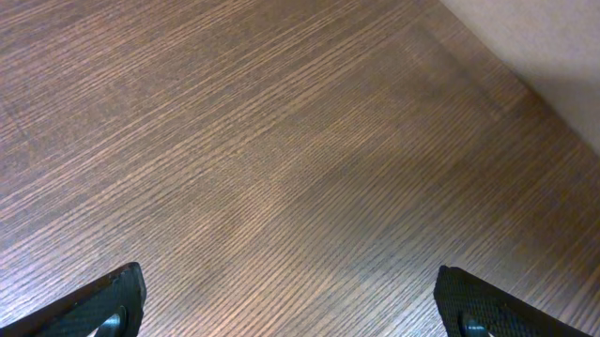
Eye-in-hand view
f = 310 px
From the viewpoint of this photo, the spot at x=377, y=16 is twenty-five centimetres away.
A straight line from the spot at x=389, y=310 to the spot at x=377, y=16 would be twenty-three centimetres long.
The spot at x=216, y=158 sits twenty centimetres from the camera.
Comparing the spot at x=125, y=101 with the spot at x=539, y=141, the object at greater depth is the spot at x=539, y=141.
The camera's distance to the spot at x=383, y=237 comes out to twenty centimetres.
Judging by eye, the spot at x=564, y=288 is twenty-one centimetres from the camera.
